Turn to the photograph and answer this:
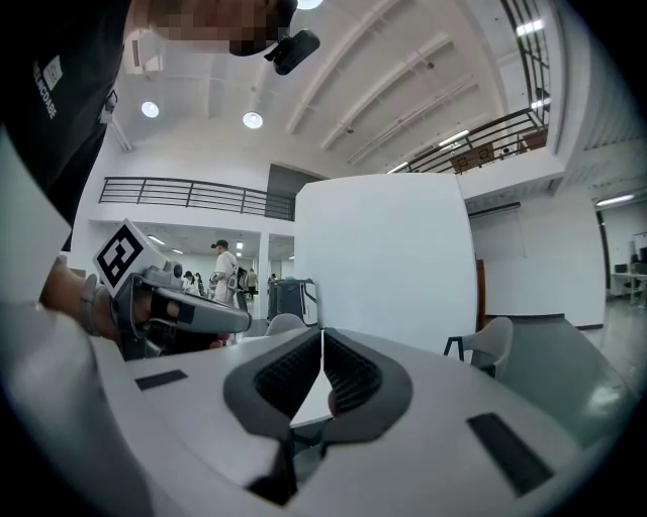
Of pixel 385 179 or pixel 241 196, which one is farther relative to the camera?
pixel 241 196

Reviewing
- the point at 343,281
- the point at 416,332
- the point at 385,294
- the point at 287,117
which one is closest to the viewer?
the point at 416,332

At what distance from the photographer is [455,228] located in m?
1.070

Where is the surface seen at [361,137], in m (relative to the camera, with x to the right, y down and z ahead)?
(1.258, -4.010, 4.404)

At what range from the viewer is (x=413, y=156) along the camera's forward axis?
450.8cm

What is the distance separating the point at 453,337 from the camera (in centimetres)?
84.1

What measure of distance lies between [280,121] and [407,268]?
549.4cm

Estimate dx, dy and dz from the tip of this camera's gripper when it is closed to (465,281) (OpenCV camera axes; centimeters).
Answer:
(116.6, 16.6, 87.7)

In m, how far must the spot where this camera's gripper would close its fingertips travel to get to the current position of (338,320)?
2.320

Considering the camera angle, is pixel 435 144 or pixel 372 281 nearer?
pixel 372 281

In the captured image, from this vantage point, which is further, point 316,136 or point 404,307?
point 316,136

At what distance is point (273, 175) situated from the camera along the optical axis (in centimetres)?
436.1

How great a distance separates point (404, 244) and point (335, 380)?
5.219 feet

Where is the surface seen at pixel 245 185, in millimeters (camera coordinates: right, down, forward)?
(-2262, -1979, 3841)

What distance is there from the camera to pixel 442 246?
1.152 m

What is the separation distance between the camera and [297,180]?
4.778 meters

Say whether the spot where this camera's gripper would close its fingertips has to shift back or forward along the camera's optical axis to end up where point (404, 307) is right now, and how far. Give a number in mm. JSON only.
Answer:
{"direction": "forward", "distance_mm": 1280}

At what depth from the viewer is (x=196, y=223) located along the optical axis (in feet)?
10.148

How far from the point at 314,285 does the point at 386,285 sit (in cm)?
150.4

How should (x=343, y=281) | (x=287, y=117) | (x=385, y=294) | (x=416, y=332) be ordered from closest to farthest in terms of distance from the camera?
(x=416, y=332) < (x=385, y=294) < (x=343, y=281) < (x=287, y=117)

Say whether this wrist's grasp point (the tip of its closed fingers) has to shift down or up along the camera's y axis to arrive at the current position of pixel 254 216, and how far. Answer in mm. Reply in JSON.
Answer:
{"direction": "up", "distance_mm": 1089}

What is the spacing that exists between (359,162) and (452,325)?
6.245m

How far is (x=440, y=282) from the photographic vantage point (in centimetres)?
114.4

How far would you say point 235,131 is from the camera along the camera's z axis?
141.41 inches

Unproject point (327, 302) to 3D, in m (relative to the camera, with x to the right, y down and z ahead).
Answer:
(0.040, 0.797, 2.473)

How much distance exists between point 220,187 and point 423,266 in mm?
4726

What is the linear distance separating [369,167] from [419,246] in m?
5.794
